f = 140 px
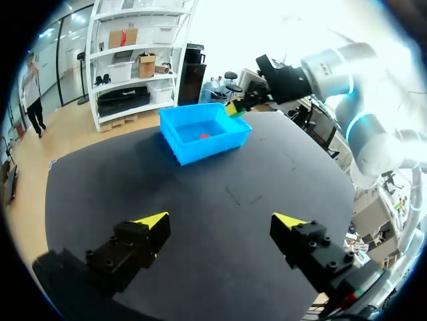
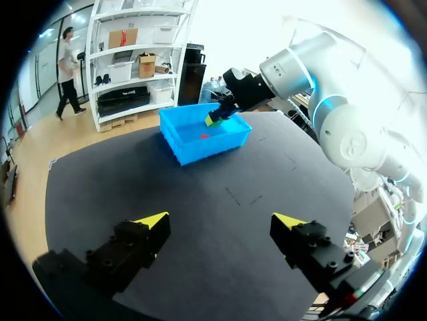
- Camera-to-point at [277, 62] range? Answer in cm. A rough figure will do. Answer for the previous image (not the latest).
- The point at [277, 62] appears at a camera distance of 224 centimetres.
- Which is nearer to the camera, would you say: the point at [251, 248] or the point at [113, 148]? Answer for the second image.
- Looking at the point at [251, 248] and the point at [113, 148], the camera sits closer to the point at [251, 248].
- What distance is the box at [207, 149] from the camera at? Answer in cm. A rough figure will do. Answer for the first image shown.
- The box at [207, 149] appears at a camera distance of 35 centimetres.
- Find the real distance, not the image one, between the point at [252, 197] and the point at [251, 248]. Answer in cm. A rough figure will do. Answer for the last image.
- Straight-line distance, the point at [252, 197] to the point at [251, 248]: 12 centimetres.
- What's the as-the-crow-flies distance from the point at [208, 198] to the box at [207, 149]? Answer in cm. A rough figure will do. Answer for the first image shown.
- Measured point to point, the point at [208, 198] and the box at [207, 149] are 12 centimetres apart.
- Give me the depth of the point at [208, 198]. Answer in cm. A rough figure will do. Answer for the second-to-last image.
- The point at [208, 198] is at a depth of 29 centimetres.
